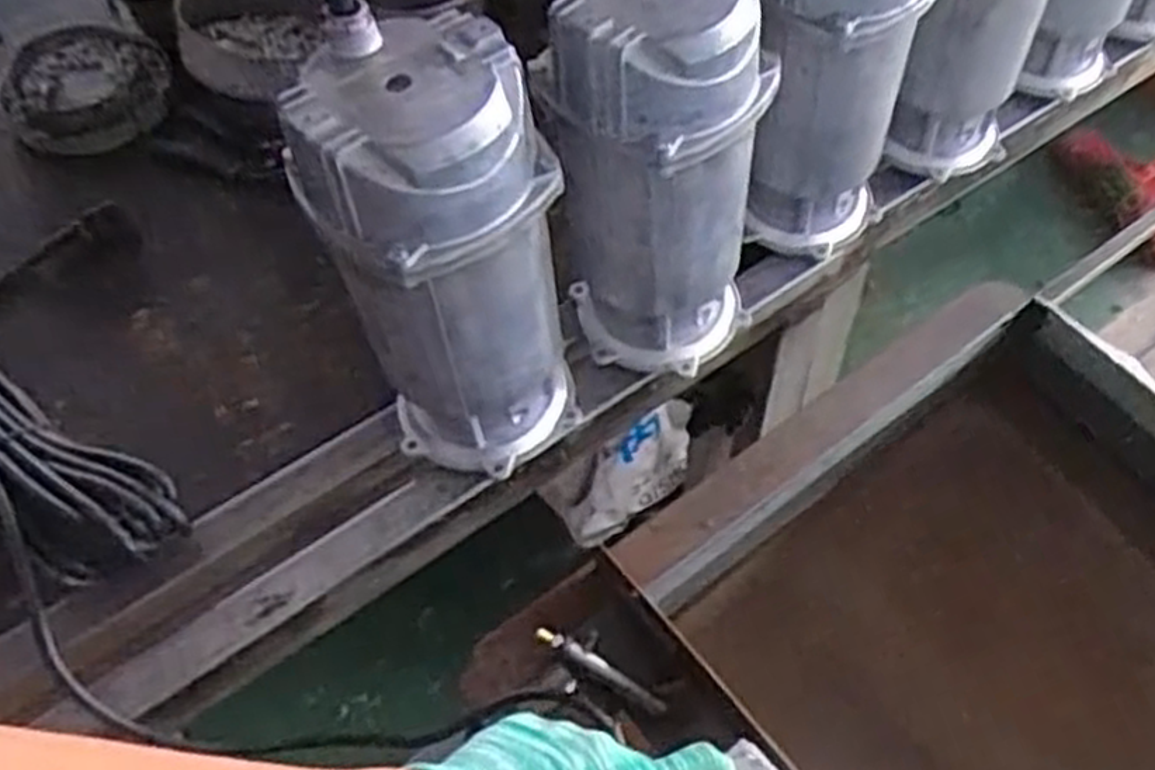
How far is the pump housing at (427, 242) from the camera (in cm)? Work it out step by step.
Opposite edges: (360, 8), (532, 458)
Actual size ≈ 30.1 cm
Size in pixels = √((532 − 360)² + (458 − 8)²) = 482 px
Focal length ≈ 1030 px
Depth = focal length × actual size / size in pixels = 1030 × 30.1 / 482 = 64.3 cm
